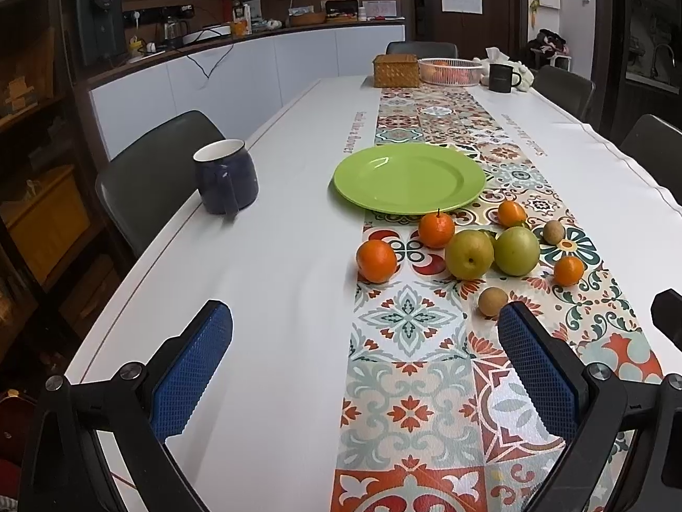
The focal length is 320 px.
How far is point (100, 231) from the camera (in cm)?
82.9
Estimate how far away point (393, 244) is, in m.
0.369
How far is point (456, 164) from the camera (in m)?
0.499
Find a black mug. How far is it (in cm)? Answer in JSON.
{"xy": [500, 74], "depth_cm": 99.3}
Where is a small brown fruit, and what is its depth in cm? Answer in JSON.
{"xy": [492, 299], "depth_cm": 26.2}
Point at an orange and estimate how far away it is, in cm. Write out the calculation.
Location: (375, 256)
Edges: (371, 240), (382, 282)
Span in pixels = √((382 - 371)² + (282 - 240)²) = 43 px
Actual span ≈ 4.2 cm
Distance from the camera = focal length × actual span / span in pixels = 320 × 4.2 / 43 = 31.3 cm
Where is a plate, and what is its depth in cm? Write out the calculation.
Location: (410, 178)
Edges: (333, 178), (485, 178)
Span in pixels = 485 - 333 = 152 px
Actual span ≈ 22.2 cm
Distance from the camera = focal length × actual span / span in pixels = 320 × 22.2 / 152 = 46.7 cm
